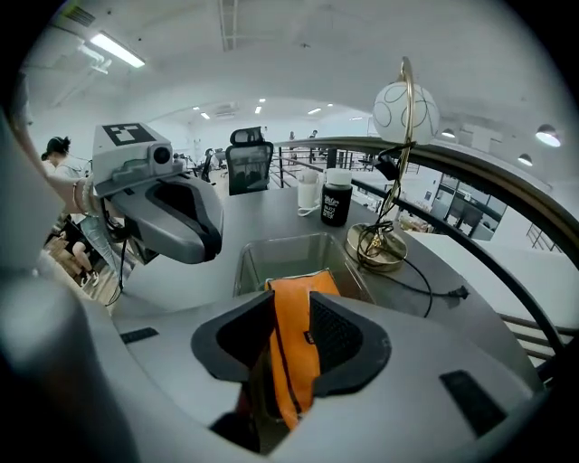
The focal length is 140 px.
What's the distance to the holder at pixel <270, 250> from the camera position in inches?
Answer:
around 7.8 inches
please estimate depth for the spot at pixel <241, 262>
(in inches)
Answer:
around 6.5 inches
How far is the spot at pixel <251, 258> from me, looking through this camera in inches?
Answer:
around 7.5 inches
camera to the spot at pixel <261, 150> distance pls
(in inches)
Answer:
around 44.5 inches
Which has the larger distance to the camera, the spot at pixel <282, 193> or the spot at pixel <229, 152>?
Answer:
the spot at pixel <229, 152>
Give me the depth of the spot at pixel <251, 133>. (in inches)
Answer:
around 43.1 inches
